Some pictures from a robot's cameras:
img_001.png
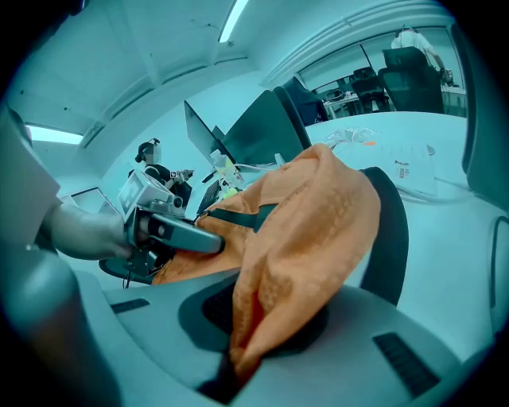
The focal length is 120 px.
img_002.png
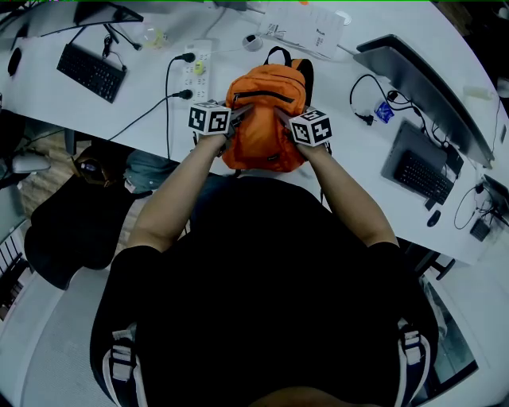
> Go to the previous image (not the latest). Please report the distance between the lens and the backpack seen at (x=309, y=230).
roughly 0.077 meters
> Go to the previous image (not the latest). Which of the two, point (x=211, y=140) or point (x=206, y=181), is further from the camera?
point (x=206, y=181)
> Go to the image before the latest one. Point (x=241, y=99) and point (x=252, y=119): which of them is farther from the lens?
point (x=241, y=99)
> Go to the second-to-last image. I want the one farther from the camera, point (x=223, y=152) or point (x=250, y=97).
point (x=250, y=97)
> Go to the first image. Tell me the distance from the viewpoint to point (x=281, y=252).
roughly 0.076 meters
